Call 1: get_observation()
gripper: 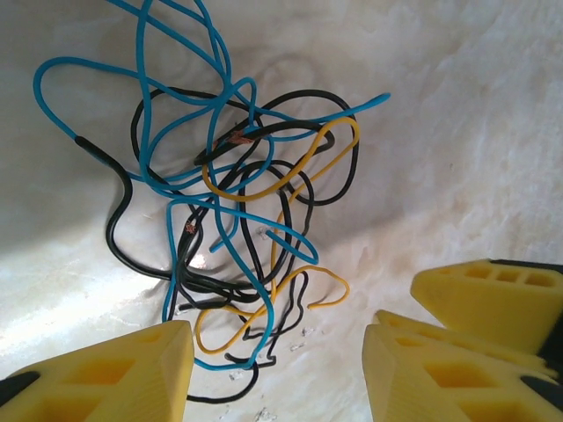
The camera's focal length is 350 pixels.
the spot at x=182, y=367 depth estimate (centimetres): 8.6
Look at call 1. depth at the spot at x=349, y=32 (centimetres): 16.3
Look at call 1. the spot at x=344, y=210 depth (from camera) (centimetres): 19.2
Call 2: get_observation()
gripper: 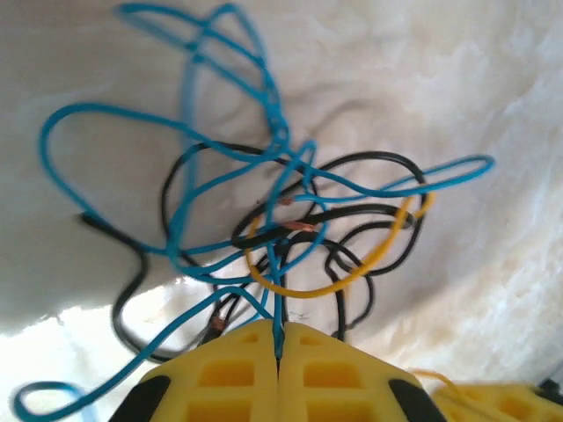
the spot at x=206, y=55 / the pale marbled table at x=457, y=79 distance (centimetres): 11.0
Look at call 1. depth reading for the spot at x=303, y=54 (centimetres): 15.2
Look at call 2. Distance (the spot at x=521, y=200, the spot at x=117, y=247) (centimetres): 22.1
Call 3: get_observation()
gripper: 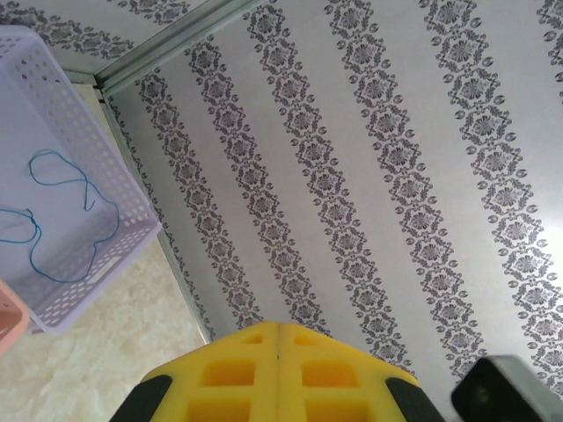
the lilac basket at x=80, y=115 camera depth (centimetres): 52.0
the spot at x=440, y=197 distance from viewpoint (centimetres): 58.2
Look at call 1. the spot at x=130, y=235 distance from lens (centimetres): 13.0
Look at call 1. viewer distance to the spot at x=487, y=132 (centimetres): 25.6
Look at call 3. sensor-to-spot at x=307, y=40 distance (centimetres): 58.9
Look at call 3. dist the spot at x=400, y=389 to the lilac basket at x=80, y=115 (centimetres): 58.7
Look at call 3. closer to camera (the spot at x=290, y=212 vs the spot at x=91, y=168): spot at x=91, y=168
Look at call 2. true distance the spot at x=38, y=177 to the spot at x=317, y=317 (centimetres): 11.1
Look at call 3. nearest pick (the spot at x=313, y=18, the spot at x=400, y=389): spot at x=400, y=389
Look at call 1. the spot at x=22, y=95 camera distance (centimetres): 10.2
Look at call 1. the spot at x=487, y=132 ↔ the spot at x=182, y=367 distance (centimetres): 26.8
